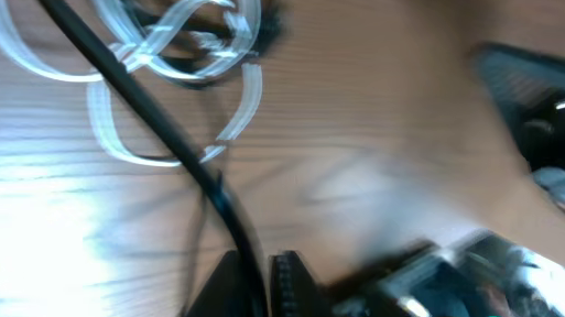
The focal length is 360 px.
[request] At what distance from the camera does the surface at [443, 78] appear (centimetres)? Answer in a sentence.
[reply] I'd estimate 46.5 centimetres.
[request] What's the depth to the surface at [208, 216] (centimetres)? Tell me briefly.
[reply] Maybe 29.8 centimetres.
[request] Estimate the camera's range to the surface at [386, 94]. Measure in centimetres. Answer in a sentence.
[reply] It's roughly 39.4 centimetres from the lens.
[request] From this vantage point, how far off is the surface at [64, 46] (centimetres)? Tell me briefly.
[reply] 18.1 centimetres from the camera.
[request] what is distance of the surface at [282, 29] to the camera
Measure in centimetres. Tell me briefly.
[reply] 26.9 centimetres, roughly.
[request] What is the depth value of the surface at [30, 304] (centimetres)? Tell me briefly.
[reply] 22.7 centimetres from the camera.
